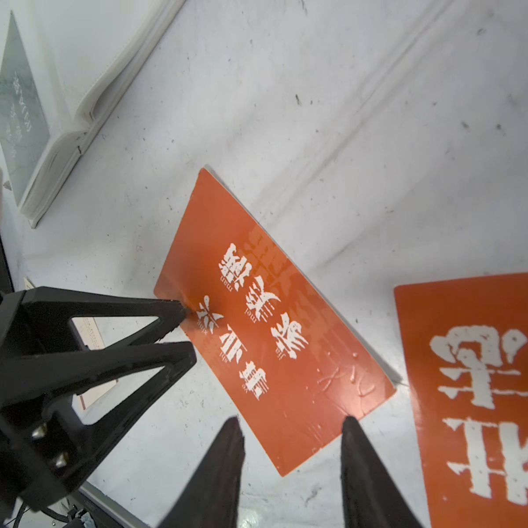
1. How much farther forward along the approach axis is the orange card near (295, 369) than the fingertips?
51 mm
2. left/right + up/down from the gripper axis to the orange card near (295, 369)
right 2 mm, down 26 mm
